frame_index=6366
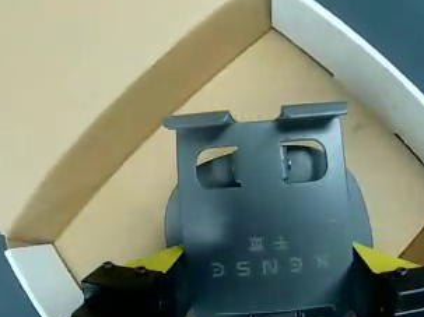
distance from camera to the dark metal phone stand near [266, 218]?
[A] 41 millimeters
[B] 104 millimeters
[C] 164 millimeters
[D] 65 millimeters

B

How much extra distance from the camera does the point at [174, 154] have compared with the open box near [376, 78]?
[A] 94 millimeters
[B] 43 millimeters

B

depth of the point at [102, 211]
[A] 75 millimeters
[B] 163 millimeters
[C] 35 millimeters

B

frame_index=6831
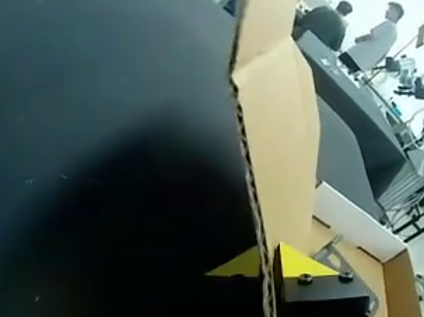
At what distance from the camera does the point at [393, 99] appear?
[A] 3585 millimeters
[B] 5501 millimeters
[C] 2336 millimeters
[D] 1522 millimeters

A

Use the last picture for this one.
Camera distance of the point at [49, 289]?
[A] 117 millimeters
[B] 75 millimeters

A

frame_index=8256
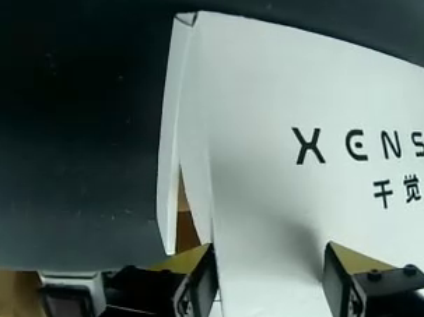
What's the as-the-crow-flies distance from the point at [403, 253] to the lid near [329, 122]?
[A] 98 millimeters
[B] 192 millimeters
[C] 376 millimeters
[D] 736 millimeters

A

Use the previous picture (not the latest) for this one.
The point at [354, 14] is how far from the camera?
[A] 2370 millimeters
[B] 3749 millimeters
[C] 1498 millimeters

B

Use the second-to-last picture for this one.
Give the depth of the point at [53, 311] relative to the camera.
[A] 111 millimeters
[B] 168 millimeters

A

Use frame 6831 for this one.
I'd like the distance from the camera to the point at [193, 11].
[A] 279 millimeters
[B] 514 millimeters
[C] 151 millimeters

B

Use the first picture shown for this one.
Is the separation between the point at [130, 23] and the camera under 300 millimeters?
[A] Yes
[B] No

A

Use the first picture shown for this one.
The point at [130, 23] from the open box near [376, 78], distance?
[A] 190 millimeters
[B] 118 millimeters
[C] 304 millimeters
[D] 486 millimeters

B

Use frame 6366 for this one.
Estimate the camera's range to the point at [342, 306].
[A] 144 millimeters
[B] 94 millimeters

B

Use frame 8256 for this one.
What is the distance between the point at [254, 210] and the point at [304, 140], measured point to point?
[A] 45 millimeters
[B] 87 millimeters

A

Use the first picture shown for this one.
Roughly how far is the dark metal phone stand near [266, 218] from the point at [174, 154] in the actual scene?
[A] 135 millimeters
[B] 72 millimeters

B

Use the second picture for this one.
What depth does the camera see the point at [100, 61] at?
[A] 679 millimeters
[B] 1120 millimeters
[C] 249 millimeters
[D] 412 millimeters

C

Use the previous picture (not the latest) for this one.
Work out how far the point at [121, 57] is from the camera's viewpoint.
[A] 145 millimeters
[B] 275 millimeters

B

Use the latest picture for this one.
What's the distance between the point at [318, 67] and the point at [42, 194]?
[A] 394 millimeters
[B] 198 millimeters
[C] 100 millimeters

B

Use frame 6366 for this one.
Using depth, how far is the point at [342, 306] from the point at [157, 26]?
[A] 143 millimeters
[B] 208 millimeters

A

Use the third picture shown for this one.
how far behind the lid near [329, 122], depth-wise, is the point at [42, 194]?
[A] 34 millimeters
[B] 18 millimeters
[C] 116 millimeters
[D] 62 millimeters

A

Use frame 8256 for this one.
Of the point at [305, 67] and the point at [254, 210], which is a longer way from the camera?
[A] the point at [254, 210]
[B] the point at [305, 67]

B

